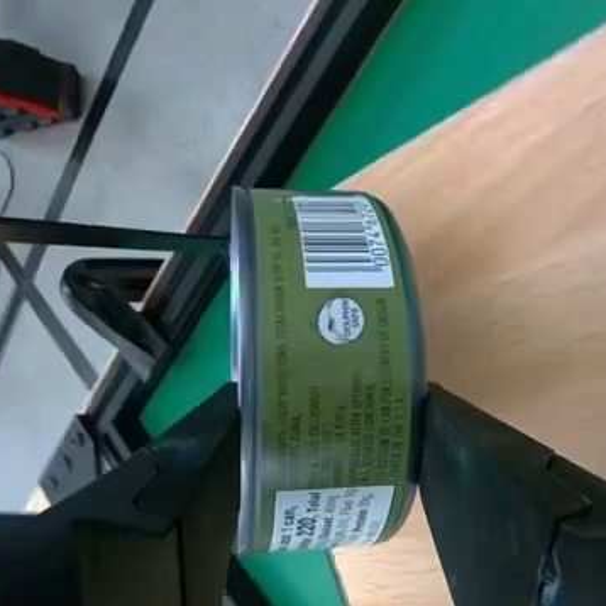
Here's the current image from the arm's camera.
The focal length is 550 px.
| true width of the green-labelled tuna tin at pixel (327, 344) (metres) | 0.03 |
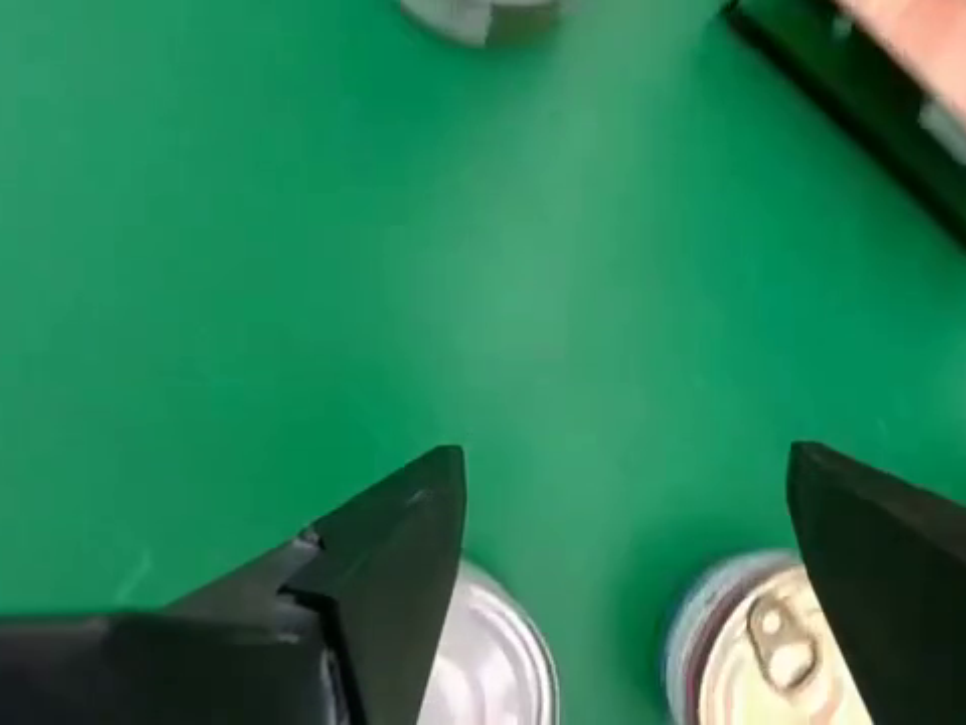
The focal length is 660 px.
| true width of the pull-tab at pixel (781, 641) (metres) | 0.02 |
